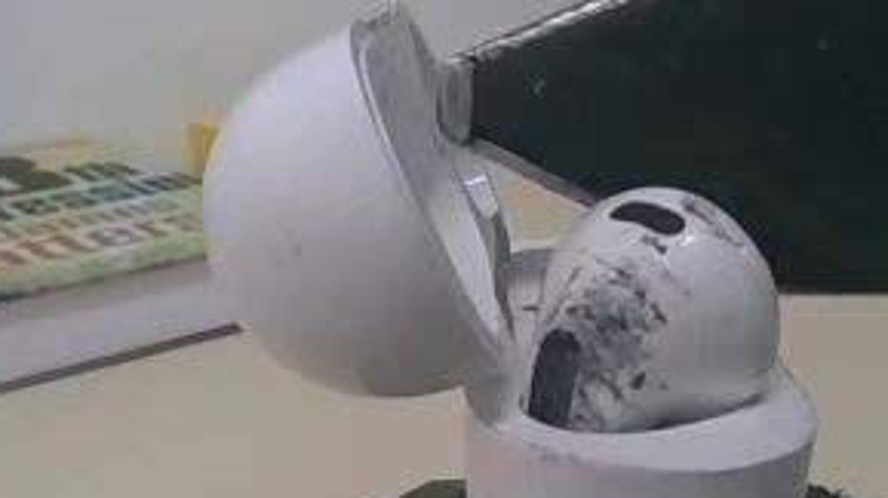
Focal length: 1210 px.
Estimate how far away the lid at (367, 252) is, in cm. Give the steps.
Real size ≈ 2.0 cm
Opposite edges: (275, 69), (435, 388)
Size in the image = √((435 − 275)² + (388 − 69)²) = 357 px
Depth = focal length × real size / size in the image = 1210 × 2.0 / 357 = 6.8 cm
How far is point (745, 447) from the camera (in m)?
0.07
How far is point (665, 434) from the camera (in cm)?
6.7
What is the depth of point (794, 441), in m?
0.07
